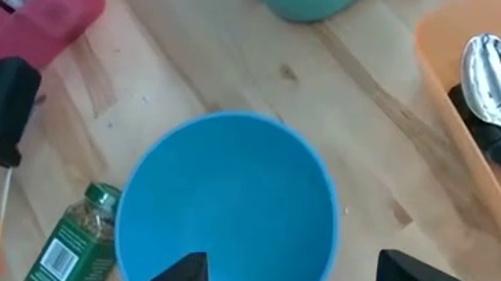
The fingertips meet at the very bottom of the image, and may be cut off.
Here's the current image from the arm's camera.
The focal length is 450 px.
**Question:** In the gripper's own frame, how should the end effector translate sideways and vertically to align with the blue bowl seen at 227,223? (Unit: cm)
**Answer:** left: 3.5cm / down: 8.4cm

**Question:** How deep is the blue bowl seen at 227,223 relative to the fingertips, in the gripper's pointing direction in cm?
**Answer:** 22.3cm

